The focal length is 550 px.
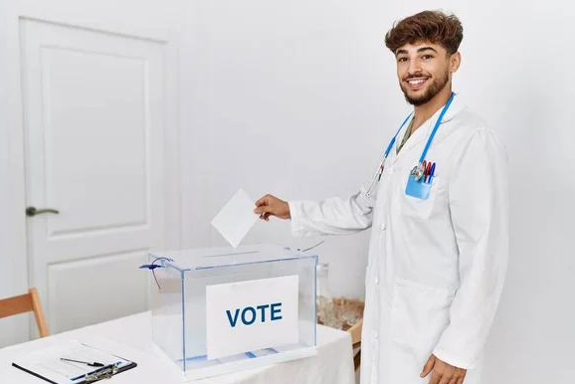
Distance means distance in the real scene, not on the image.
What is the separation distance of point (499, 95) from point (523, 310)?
81 cm

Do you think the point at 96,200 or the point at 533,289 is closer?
the point at 533,289

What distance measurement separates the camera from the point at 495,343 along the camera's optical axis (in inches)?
83.3

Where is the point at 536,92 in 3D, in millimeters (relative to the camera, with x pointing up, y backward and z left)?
(358, -1983, -893)

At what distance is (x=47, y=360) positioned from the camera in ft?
4.82

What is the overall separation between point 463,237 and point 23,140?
2.11 meters

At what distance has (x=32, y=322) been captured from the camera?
8.87 feet

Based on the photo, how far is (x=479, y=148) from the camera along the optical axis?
1.44 m

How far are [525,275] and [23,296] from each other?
1825 mm

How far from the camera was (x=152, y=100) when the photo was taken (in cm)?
317

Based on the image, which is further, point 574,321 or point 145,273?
point 145,273

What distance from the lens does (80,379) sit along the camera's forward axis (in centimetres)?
135

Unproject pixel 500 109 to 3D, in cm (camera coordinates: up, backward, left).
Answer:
(31, -208, -80)

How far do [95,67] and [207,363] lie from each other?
200 centimetres

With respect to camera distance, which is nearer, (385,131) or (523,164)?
(523,164)

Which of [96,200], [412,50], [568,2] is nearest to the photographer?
[412,50]

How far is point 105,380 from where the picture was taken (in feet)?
4.49

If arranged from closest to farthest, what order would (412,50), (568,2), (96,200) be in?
1. (412,50)
2. (568,2)
3. (96,200)

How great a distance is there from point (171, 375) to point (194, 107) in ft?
7.19

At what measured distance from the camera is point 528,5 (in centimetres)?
200

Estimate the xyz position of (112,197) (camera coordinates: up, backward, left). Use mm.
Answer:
(-30, -3010, 947)

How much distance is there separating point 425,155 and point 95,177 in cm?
195

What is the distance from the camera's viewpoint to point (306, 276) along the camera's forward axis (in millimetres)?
1535
